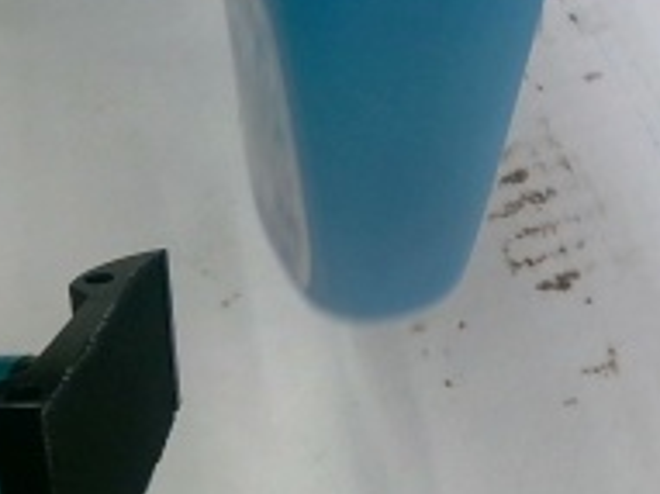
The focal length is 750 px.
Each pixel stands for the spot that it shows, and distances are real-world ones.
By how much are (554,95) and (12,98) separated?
225 millimetres

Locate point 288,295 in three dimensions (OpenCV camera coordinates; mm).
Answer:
(-15, 18, 274)

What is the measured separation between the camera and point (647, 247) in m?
0.277

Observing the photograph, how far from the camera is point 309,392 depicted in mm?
259

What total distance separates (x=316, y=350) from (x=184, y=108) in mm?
117

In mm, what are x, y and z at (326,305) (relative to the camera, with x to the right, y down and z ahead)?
(-1, 21, 271)

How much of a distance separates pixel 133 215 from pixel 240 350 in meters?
0.070

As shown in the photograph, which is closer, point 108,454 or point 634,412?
point 108,454

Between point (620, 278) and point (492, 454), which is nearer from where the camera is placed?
point (492, 454)

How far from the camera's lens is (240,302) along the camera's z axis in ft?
0.899

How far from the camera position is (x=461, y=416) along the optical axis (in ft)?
0.833

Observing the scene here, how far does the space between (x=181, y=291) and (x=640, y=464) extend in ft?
0.556

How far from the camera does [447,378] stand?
0.851 ft

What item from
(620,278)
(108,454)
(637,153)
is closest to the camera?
(108,454)

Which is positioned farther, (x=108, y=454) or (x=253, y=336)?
(x=253, y=336)

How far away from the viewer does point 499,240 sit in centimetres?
28.0

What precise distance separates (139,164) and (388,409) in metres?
0.137

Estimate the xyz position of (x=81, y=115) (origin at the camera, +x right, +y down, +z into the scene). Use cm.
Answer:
(-10.2, -5.4, 31.1)

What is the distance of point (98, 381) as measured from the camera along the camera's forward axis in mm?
78

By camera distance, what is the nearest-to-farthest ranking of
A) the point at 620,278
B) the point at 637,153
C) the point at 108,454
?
the point at 108,454 < the point at 620,278 < the point at 637,153

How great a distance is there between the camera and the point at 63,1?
0.337 metres

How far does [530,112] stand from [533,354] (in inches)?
4.01

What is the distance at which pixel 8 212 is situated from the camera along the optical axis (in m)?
0.293
